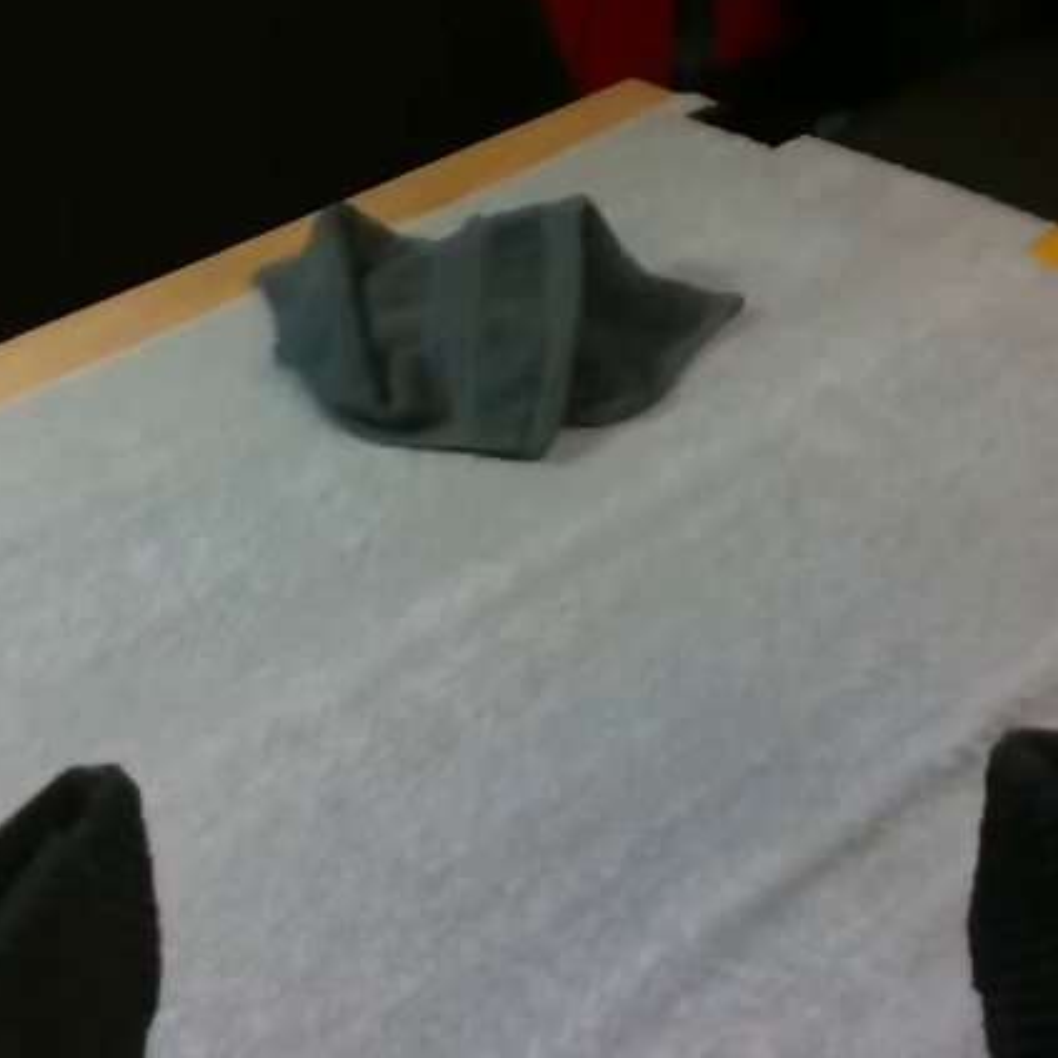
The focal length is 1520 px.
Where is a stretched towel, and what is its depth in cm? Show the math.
Location: (506, 331)
Edge pixels: (278, 337), (720, 323)
Span in pixels = sqrt((720 - 278)**2 + (337 - 323)**2) = 442 px
Real span ~ 21.0 cm
Distance = focal length * real span / span in pixels = 1520 * 21.0 / 442 = 72.2 cm
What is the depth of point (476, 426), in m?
0.664
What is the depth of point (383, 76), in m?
0.921
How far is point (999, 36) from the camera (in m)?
1.094
